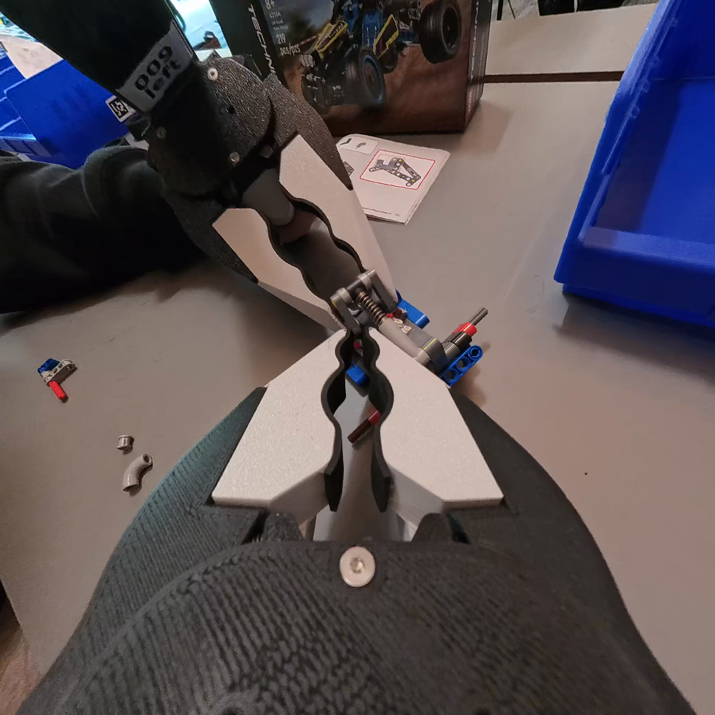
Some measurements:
### Of the two, the surface at (208,468) and the surface at (569,391), which is closest to the camera?
the surface at (208,468)

### Does the surface at (477,655) or the surface at (202,207) sit farther from the camera?
the surface at (202,207)

### Tell me how far into the scene the surface at (690,348) sits, measured from the camera.
about 15.3 centimetres

